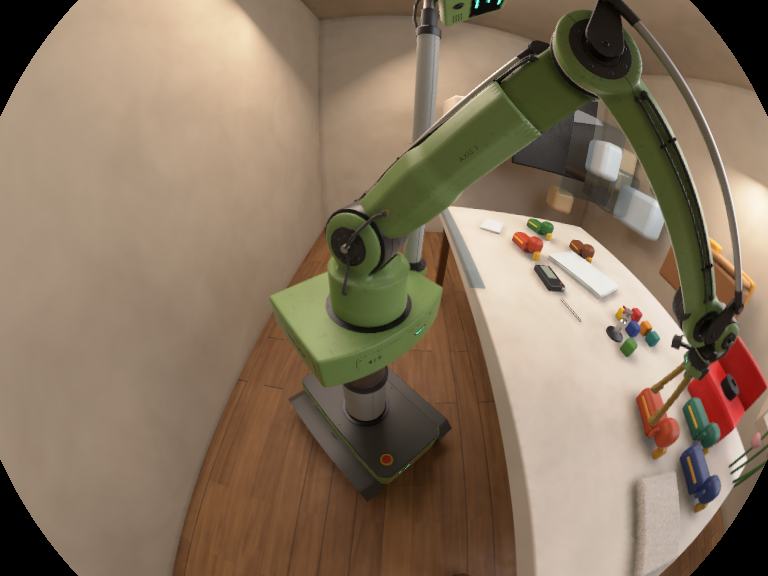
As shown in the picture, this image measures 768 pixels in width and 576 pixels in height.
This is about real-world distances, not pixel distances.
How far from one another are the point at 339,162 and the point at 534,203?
7.799ft

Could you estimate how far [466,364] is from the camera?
1434mm

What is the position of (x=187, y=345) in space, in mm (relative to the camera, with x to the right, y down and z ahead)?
(-871, 255, 868)

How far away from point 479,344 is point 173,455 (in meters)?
1.82

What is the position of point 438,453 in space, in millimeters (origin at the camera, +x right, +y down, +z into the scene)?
(256, 779, 998)

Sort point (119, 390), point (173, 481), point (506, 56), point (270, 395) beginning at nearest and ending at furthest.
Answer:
point (119, 390) → point (173, 481) → point (270, 395) → point (506, 56)

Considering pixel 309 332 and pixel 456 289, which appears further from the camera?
pixel 456 289

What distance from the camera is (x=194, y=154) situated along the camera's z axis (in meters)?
0.78

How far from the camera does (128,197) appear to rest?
0.50m

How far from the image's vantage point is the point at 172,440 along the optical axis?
0.67m

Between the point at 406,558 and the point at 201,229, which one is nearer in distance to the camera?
the point at 406,558

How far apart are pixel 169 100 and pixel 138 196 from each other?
408mm

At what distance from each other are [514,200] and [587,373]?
8.760ft

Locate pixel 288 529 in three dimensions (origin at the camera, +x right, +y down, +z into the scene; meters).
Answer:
(-0.399, 1.010, 0.660)

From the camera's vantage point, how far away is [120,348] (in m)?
0.50

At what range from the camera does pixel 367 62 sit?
73.11 inches

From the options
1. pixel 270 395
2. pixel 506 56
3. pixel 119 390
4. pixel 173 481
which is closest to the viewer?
pixel 119 390

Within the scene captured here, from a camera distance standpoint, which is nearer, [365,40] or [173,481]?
[173,481]

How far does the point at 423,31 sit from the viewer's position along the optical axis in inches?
13.71

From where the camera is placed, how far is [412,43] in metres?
1.70

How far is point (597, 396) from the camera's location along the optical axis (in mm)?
461

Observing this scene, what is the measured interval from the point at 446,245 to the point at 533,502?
1.54 meters

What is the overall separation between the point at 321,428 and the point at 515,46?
3.63 meters
